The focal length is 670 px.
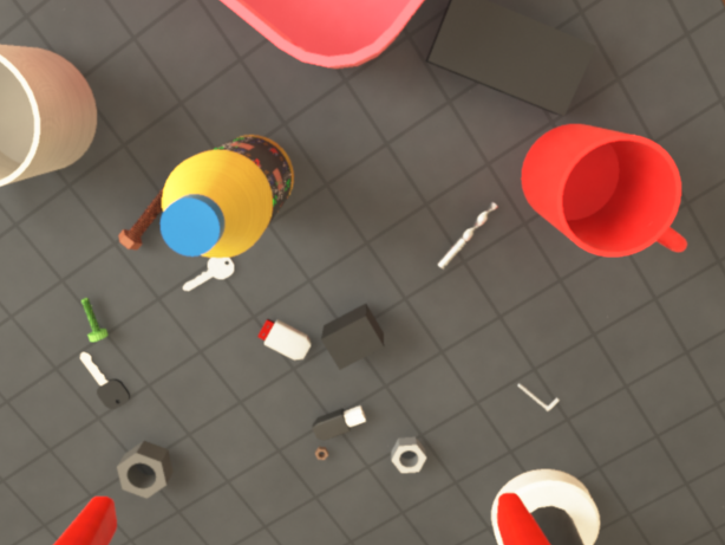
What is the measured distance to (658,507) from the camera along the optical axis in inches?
23.24

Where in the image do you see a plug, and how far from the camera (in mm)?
(285, 339), 543 mm

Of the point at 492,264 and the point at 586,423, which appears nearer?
the point at 492,264

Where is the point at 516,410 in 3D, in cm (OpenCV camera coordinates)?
(13.1, 11.7, 56.6)

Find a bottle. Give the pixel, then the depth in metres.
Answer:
(226,196), 0.359 metres

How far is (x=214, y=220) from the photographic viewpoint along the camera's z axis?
1.097 ft

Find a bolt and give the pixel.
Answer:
[142,224]

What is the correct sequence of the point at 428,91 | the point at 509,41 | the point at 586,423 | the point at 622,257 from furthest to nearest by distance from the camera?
the point at 586,423 → the point at 622,257 → the point at 428,91 → the point at 509,41

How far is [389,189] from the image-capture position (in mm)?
515

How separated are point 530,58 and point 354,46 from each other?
0.125 metres

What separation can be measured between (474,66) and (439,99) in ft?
0.134

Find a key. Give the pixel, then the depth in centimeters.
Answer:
(214,271), 53.3 centimeters

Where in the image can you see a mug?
(603,189)

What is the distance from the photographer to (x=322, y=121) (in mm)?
502

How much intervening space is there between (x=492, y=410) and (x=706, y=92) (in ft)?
0.976

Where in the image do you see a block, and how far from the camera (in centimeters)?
(352, 336), 51.7 centimeters

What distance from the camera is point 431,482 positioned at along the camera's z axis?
1.926 ft

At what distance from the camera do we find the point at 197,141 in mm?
507

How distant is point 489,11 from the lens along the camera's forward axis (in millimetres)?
454

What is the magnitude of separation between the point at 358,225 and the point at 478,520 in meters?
0.289

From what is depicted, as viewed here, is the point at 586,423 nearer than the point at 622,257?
No

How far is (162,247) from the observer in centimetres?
53.1

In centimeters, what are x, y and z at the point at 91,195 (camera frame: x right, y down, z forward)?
(-21.2, -6.0, 52.0)
